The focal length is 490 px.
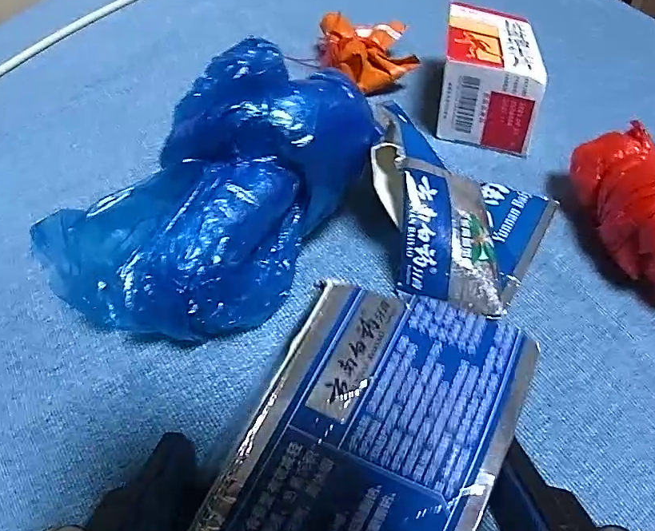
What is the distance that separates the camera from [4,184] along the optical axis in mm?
226

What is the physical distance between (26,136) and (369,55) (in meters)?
0.207

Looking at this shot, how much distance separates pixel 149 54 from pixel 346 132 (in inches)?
9.02

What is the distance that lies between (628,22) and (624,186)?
0.376 meters

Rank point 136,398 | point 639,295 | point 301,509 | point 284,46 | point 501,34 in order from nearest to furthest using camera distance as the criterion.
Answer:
point 301,509 → point 136,398 → point 639,295 → point 501,34 → point 284,46

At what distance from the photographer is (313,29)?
0.323 meters

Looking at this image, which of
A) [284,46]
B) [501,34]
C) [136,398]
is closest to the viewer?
[136,398]

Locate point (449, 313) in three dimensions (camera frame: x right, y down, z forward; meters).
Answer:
(0.030, 0.012, 0.119)

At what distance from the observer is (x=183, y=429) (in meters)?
0.143

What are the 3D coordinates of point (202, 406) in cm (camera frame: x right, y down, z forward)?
(-4.0, 4.4, 14.8)

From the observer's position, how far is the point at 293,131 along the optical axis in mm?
143

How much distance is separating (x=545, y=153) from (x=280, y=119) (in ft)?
0.503

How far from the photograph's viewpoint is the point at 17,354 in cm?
15.9

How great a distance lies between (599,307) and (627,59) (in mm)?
282

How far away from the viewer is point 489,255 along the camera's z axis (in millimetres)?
166

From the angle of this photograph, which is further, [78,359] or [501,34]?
[501,34]

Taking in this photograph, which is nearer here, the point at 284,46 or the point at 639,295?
the point at 639,295

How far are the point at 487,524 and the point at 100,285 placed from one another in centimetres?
13.4

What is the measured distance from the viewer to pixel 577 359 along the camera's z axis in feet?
0.511

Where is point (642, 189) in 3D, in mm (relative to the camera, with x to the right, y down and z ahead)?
(117, -31, 156)

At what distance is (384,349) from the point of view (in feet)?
0.370

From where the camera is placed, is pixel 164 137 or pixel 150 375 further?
pixel 164 137

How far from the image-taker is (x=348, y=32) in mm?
265
